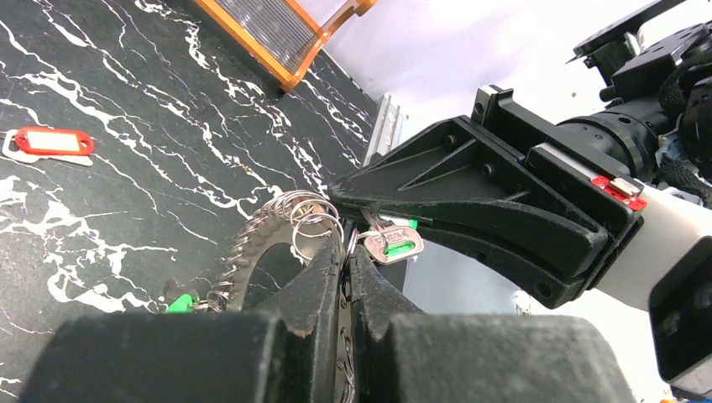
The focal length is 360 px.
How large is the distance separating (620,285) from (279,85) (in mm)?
461

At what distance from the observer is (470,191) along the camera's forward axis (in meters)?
0.176

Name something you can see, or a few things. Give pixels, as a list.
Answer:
- toothed dark-grey metal keyring [254, 238]

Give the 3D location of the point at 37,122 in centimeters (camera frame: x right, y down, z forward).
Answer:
(-24.0, -6.3, 27.5)

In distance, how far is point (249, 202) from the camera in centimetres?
39.2

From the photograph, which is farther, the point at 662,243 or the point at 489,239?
the point at 489,239

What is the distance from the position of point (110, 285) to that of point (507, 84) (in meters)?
0.712

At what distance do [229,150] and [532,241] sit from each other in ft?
1.090

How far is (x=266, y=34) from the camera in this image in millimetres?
511

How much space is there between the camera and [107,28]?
0.351m

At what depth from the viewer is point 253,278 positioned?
35.8cm

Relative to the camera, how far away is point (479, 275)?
0.736 metres

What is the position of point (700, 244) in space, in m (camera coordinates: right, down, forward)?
(0.125, 0.014, 0.127)

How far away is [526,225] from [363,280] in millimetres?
89

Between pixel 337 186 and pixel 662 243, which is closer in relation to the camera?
pixel 662 243

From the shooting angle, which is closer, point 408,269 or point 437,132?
point 437,132

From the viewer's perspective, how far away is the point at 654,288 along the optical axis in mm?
147

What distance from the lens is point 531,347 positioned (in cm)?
3.2
